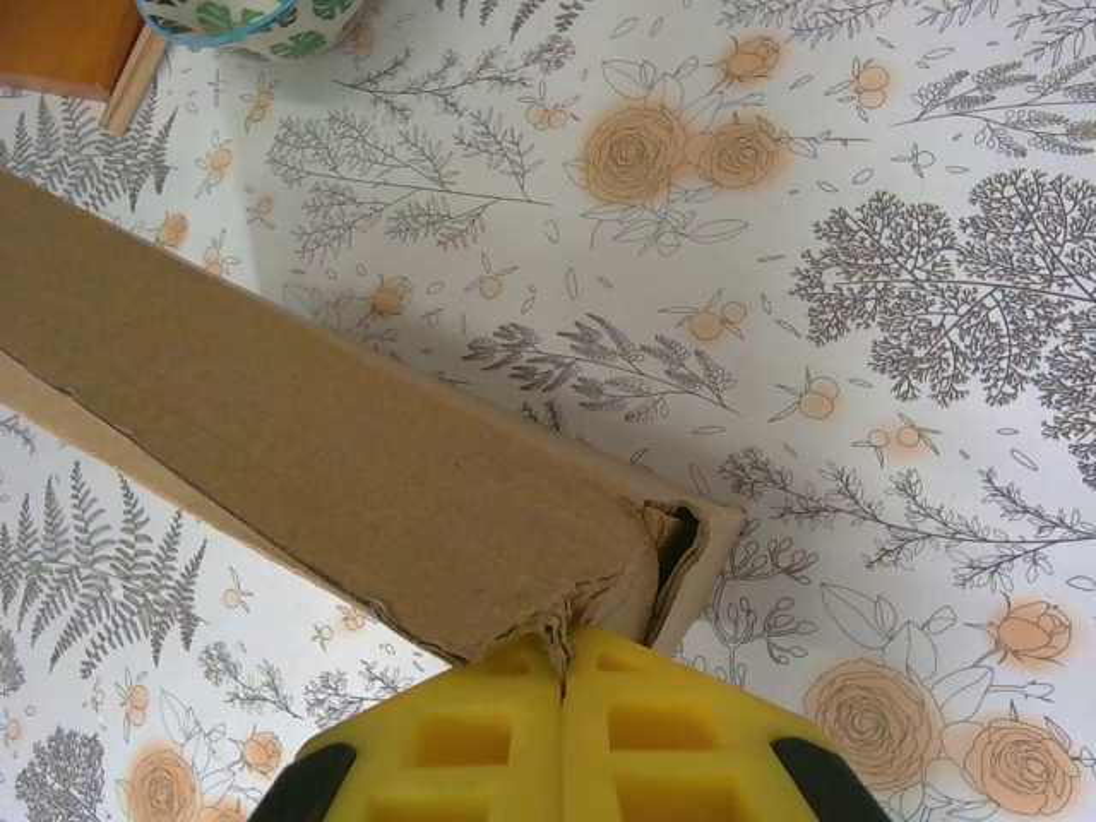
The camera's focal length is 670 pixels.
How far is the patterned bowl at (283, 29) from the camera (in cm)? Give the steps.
Real size ≈ 7.6 cm
Edge pixels: (158, 30), (341, 30)
Size in the image = 341 - 158 = 183 px
Distance = focal length × real size / size in the image = 670 × 7.6 / 183 = 27.8 cm
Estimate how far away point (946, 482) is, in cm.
21.4
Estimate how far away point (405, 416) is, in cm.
10.9
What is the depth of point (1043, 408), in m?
0.208
